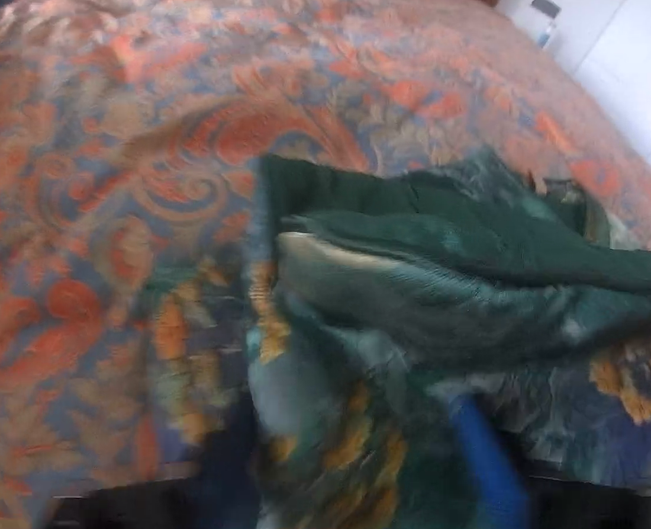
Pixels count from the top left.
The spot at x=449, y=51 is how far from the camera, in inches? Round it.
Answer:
I'd say 21 in.
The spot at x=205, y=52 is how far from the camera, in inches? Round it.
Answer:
I'd say 12 in.
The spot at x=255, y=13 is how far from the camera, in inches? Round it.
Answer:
I'd say 17 in.
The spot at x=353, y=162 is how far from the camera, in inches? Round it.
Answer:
I'd say 10 in.
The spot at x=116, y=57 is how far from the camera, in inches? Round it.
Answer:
I'd say 12 in.
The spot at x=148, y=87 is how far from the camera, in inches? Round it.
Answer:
I'd say 10 in.
